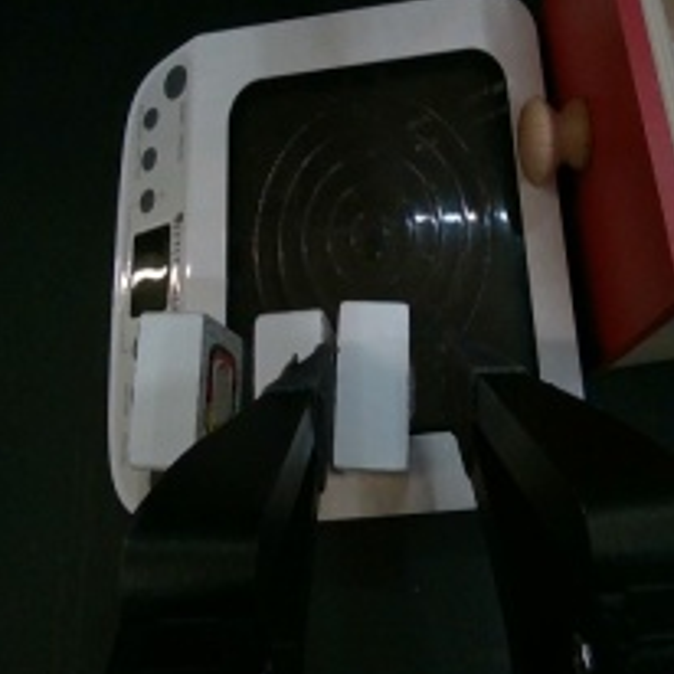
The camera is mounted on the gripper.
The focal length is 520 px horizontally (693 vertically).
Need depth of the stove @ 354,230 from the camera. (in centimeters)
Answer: 20.3 cm
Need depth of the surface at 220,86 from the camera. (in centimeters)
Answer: 21.7 cm
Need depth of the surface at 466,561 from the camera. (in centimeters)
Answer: 18.9 cm
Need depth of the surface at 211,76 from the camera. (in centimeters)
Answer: 21.8 cm
